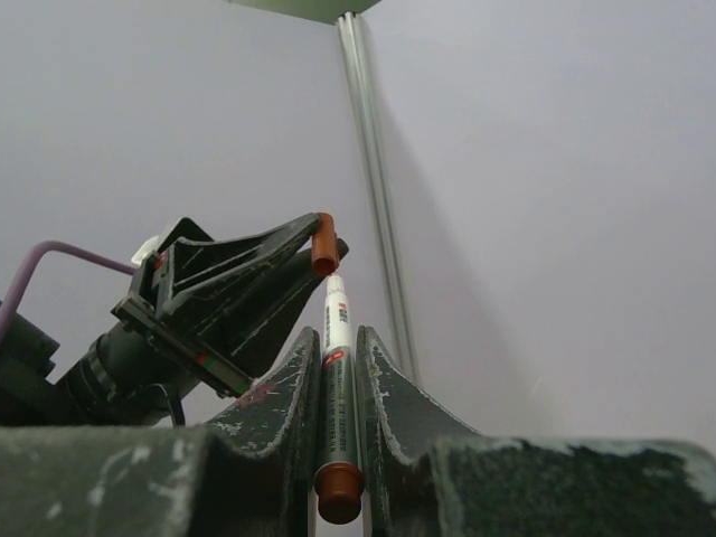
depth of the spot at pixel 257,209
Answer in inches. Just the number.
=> 30.8
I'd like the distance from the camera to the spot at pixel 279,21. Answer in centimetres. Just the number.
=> 85.5
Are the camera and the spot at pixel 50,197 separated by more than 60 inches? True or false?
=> false
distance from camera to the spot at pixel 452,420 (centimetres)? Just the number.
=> 8.4
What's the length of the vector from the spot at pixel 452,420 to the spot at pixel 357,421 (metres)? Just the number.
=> 0.035
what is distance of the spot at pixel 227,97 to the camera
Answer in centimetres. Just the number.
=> 76.9
